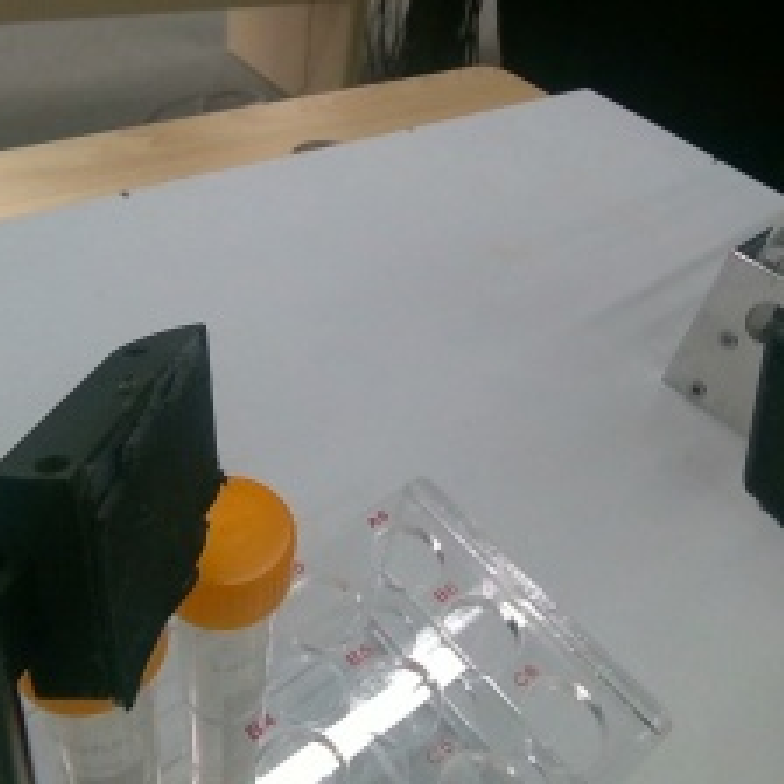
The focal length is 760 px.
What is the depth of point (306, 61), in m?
1.913
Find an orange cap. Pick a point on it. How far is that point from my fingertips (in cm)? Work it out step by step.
Where the fingertips would meet: pixel (473, 377), depth ≈ 11.2 cm
Orange cap: pixel (239, 593), depth ≈ 10.7 cm
Ahead = object depth − fingertip depth = 10.7 − 11.2 = -0.5 cm
Right of the fingertips ≈ -3.3 cm
Down from the fingertips ≈ 3.0 cm
Total distance = √(ahead² + right² + down²) = √((-0.5)² + (-3.3)² + 3.0²) = 4.5 cm
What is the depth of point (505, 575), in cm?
17.5
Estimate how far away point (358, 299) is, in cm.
36.1
